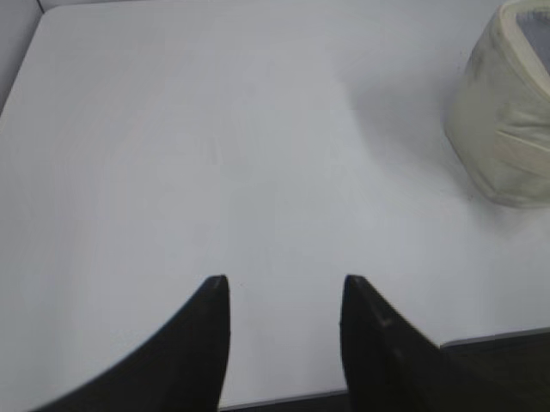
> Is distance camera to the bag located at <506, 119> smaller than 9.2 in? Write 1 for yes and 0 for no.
0
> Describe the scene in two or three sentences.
A mostly empty white tabletop fills the view, with a beige, soft-looking open container partly visible at the upper right. Two dark gripper fingers reach in from the bottom edge.
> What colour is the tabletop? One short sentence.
The tabletop is white.
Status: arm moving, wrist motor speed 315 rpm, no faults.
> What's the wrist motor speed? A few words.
315 rpm
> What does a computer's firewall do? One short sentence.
It filters network traffic to block unwanted connections.
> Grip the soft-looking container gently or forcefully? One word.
Gently
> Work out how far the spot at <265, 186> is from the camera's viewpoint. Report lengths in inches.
I'd estimate 17.4 in.
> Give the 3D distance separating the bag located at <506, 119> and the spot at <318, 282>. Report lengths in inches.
They're about 8.2 in apart.
